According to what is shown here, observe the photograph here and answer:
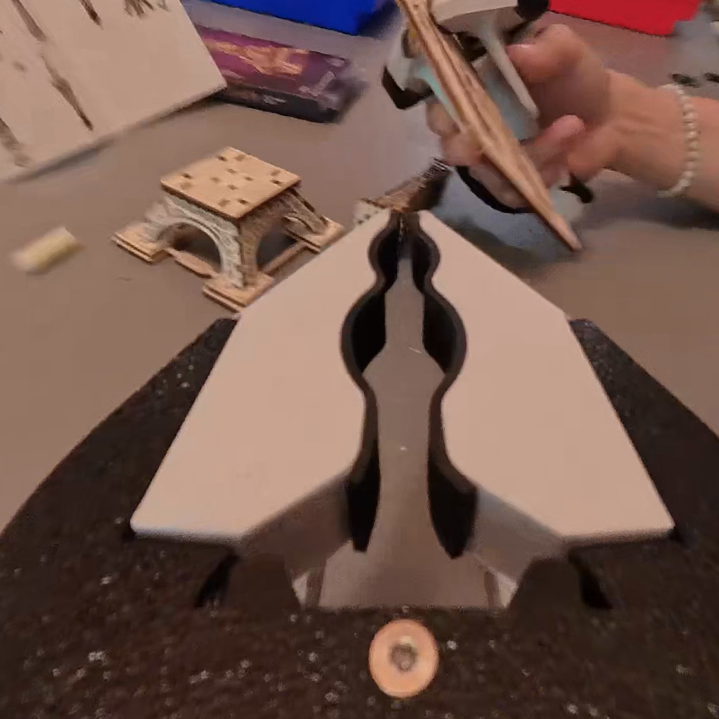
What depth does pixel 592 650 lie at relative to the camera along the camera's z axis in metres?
0.054

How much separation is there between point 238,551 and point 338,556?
137 millimetres

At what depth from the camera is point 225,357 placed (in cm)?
9.2

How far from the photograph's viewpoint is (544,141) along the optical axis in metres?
0.254

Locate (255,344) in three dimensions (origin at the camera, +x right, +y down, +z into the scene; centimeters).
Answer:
(-1.6, -0.3, 9.4)

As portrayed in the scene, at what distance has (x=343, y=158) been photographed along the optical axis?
36.6cm

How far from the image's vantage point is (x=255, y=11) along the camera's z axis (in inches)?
20.96

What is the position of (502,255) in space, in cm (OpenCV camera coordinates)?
(8.4, -6.2, 31.2)

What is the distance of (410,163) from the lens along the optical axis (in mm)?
371

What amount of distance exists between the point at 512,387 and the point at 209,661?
51mm

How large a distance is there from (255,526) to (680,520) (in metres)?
0.050

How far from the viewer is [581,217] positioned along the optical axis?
13.65 inches

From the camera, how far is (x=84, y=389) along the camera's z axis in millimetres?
232

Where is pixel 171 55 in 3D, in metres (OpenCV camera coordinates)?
(-0.127, -0.209, 0.365)

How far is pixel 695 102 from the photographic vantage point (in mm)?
307
